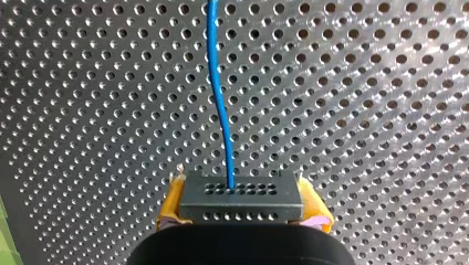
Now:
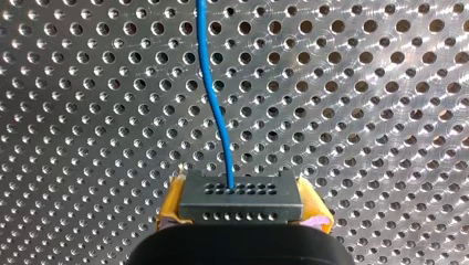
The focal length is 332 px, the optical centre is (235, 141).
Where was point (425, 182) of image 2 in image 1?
[419, 180]
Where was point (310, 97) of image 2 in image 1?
[327, 110]
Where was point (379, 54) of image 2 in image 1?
[383, 79]
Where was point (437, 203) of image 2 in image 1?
[429, 198]
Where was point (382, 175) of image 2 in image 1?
[384, 173]
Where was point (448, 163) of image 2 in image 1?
[438, 166]
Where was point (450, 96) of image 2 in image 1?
[439, 112]
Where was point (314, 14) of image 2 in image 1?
[332, 48]
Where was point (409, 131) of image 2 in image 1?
[406, 139]
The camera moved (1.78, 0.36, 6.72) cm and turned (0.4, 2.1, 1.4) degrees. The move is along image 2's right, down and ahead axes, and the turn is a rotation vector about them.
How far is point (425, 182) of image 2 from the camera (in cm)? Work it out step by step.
In image 1: (419, 180)
Lens distortion: small
With the camera's turn undone = (419, 180) rotated by (-0.4, -2.1, -1.4) degrees = (404, 177)
Shift in x = 404 − 425 = -21 px
Pixels from centre = 404 − 235 = 169 px
Depth = (focal length × move right − pixels from centre × move ahead) / shift = (332 × 1.78 − 169 × 6.72) / (-21) = (590.96 − 1135.68) / (-21) = -544.72 / (-21) = 25.9 cm
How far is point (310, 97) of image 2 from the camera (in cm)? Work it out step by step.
In image 1: (327, 110)
Lens distortion: small
With the camera's turn undone = (327, 110) rotated by (-0.4, -2.1, -1.4) degrees = (313, 111)
Shift in y = 111 − 97 = 14 px
Pixels from centre = 111 − 141 = -30 px
Depth = (focal length × move down − pixels from centre × move ahead) / shift = (332 × 0.36 − (-30) × 6.72) / 14 = (119.52 − (-201.6)) / 14 = 321.12 / 14 = 22.9 cm
